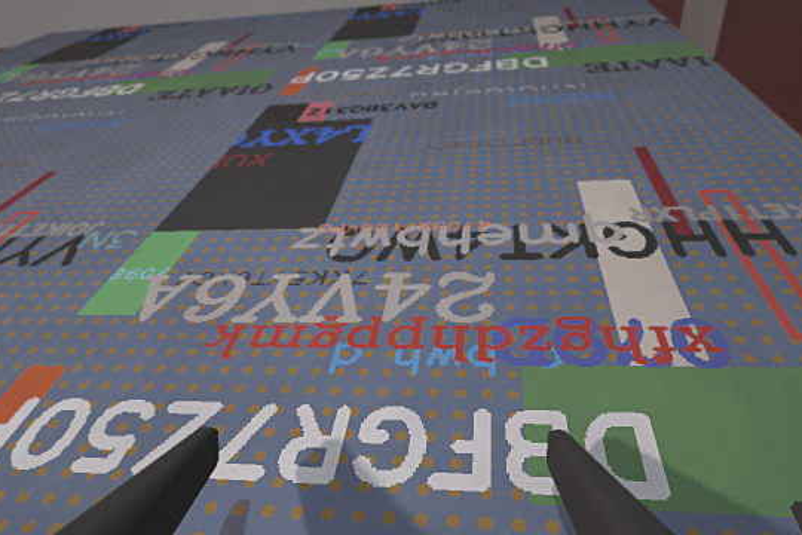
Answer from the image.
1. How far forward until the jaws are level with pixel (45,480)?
around 2.2 centimetres
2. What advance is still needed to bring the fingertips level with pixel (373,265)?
around 10.2 centimetres
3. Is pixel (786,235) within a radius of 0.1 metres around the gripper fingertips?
nope
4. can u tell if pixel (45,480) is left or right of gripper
left
